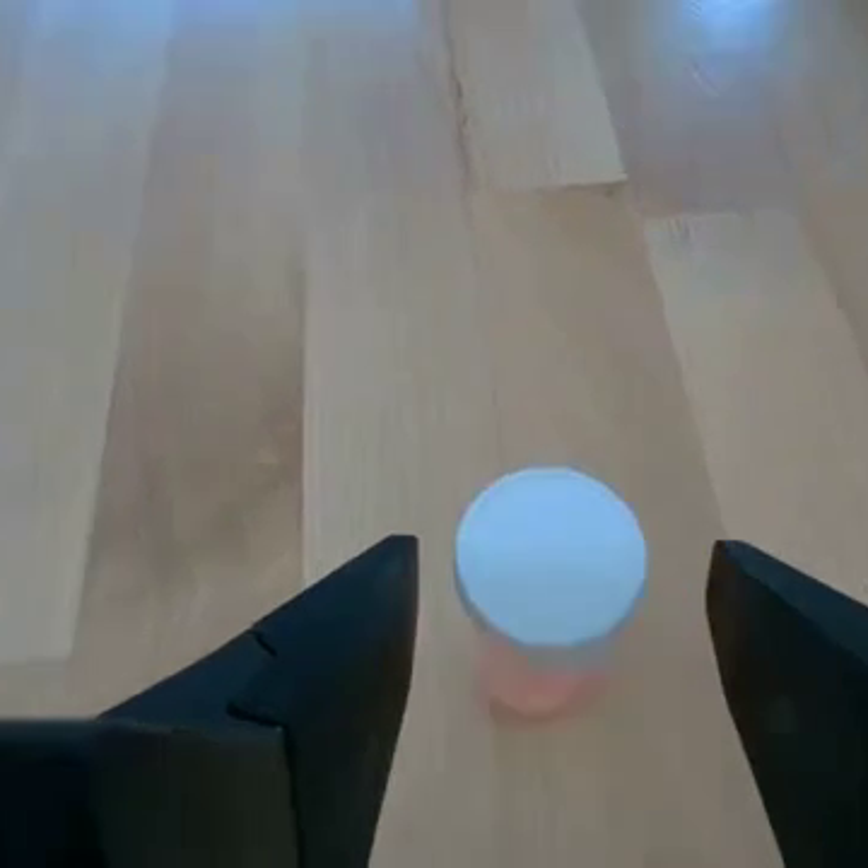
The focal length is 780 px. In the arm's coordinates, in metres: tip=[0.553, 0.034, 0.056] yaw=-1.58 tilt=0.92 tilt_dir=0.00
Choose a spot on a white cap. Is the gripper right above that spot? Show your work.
White cap: pixel (550, 560)
Where the gripper would land: (568, 577)
Gap right in the picture ~ -0.003 m
Gap up in the picture ~ 0.000 m
Picture right, in the arm's axes = (cos(yaw), sin(yaw)) = (cos(-1.58), sin(-1.58)) = (-0.009, -1.000)
Picture up, in the arm's axes = (-sin(yaw), cos(yaw)) = (1.000, -0.009)
Move = gap right * picture right + gap up * picture up = -0.003 * (-0.009, -1.000) + 0.000 * (1.000, -0.009) = (0.000, 0.003) m
New position = tip + move = (0.553, 0.034) + (0.000, 0.003) = (0.553, 0.037) m
Distance to move = sqrt(0.000**2 + 0.003**2) = 0.003 m
Lined up (within 0.02 m)? 0.003 < 0.02, so yes
